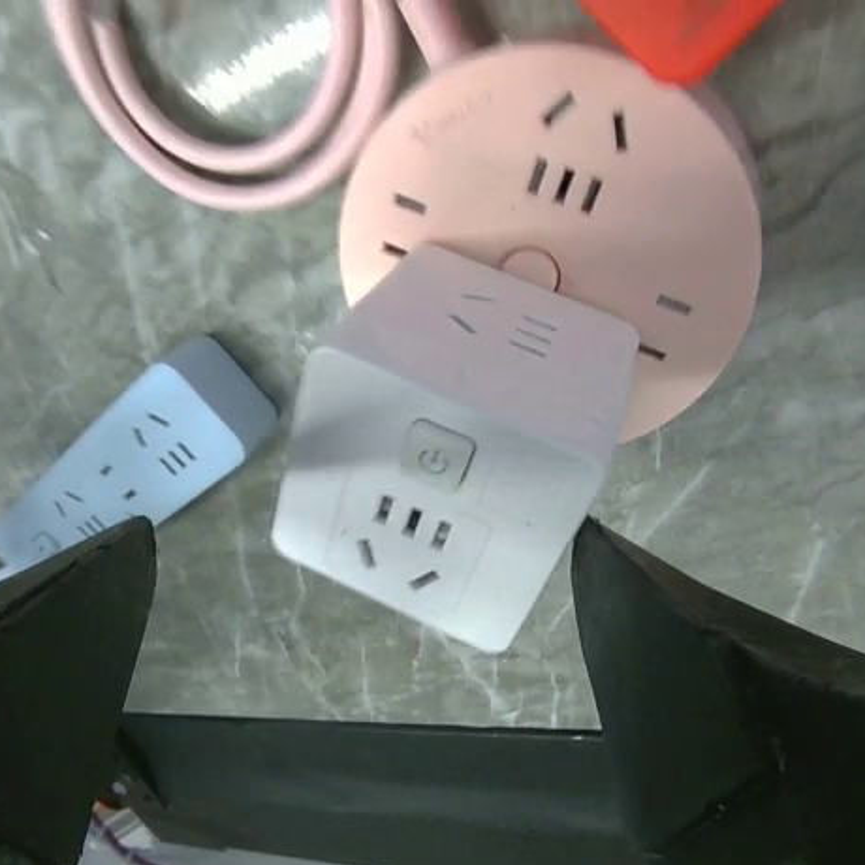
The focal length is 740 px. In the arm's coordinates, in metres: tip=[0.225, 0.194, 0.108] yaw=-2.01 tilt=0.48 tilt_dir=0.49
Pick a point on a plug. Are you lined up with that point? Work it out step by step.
Plug: pixel (456, 424)
Spot straight below the gripper: (371, 520)
Error right in the image ≈ 0.017 m
Error up in the image ≈ 0.027 m
Image right, in the arm's axes = (cos(yaw), sin(yaw)) = (cos(-2.01), sin(-2.01)) = (-0.425, -0.905)
Image up, in the arm's axes = (-sin(yaw), cos(yaw)) = (0.905, -0.425)
Move = error right * image right + error up * image up = 0.017 * (-0.425, -0.905) + 0.027 * (0.905, -0.425) = (0.017, -0.027) m
Goal = tip + move = (0.225, 0.194) + (0.017, -0.027) = (0.242, 0.167) m
Distance to move = sqrt(0.017^2 + (-0.027)^2) = 0.032 m
Lined up (within 0.02 m)? 0.032 >= 0.02, so no
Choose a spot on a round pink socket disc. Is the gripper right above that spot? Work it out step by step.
Round pink socket disc: pixel (544, 160)
Spot straight below the gripper: (371, 520)
Error right in the image ≈ 0.016 m
Error up in the image ≈ 0.060 m
Image right, in the arm's axes = (cos(yaw), sin(yaw)) = (cos(-2.01), sin(-2.01)) = (-0.425, -0.905)
Image up, in the arm's axes = (-sin(yaw), cos(yaw)) = (0.905, -0.425)
Move = error right * image right + error up * image up = 0.016 * (-0.425, -0.905) + 0.060 * (0.905, -0.425) = (0.048, -0.040) m
Goal = tip + move = (0.225, 0.194) + (0.048, -0.040) = (0.273, 0.154) m
Distance to move = sqrt(0.048^2 + (-0.040)^2) = 0.062 m
Lined up (within 0.02 m)? 0.062 >= 0.02, so no
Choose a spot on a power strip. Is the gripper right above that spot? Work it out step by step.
Power strip: pixel (192, 418)
Spot straight below the gripper: (371, 520)
Error right in the image ≈ -0.092 m
Error up in the image ≈ -0.030 m, ignoring height (the point only appears above the landing spot because of the viewpoint)
Image right, in the arm's axes = (cos(yaw), sin(yaw)) = (cos(-2.01), sin(-2.01)) = (-0.425, -0.905)
Image up, in the arm's axes = (-sin(yaw), cos(yaw)) = (0.905, -0.425)
Move = error right * image right + error up * image up = -0.092 * (-0.425, -0.905) + (-0.030) * (0.905, -0.425) = (0.012, 0.096) m
Goal = tip + move = (0.225, 0.194) + (0.012, 0.096) = (0.237, 0.290) m
Distance to move = sqrt(0.012^2 + 0.096^2) = 0.097 m
Lined up (within 0.02 m)? 0.097 >= 0.02, so no
